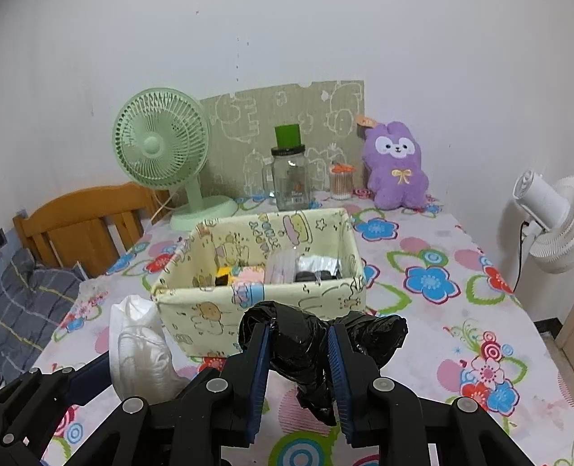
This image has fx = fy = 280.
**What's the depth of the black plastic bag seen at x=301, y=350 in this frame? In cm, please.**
Around 10.9cm.

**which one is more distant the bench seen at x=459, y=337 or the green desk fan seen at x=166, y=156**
The green desk fan.

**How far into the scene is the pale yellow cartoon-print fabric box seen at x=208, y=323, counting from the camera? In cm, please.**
Around 23.8cm.

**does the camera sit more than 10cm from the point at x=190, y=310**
Yes.

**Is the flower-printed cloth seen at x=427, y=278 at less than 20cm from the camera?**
No.

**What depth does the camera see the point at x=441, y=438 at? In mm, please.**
Around 56mm.

